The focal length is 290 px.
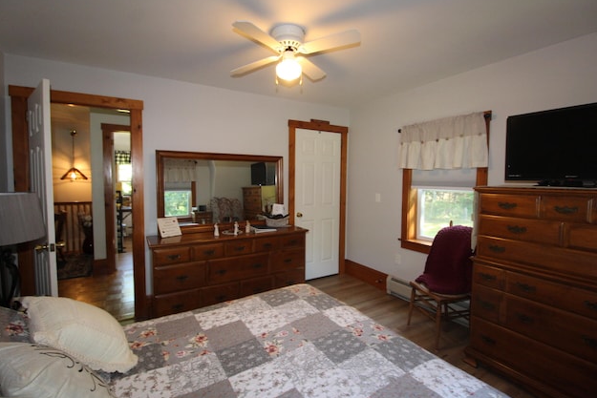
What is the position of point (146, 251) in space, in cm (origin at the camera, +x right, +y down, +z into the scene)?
(-156, 54, 295)

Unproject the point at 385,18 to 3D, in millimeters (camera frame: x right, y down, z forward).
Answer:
(554, -1152, 1826)

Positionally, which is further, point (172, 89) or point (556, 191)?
point (172, 89)

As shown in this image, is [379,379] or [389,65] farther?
[389,65]

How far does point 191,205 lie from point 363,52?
7.48 feet

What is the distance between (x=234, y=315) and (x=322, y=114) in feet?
9.96

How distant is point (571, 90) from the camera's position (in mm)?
2108

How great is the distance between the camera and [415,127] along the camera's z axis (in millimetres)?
3173

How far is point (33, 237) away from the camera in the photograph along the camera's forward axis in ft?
5.54

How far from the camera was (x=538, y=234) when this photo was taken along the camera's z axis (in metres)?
1.85

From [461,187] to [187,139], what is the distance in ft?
9.51

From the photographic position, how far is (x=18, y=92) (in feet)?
7.89

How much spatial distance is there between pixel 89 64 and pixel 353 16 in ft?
7.79

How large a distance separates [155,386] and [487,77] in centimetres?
325

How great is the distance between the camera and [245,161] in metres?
3.46

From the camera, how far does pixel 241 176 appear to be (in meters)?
3.46

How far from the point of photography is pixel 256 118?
11.5ft

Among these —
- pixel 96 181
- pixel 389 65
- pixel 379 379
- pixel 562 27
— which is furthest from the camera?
pixel 96 181

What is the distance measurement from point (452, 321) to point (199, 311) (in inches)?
97.4

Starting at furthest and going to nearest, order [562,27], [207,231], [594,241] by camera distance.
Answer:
[207,231], [562,27], [594,241]

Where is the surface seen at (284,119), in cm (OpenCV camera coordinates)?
(-19, -103, 370)

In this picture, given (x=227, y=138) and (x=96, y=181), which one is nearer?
(x=227, y=138)

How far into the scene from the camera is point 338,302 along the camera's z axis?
6.14ft
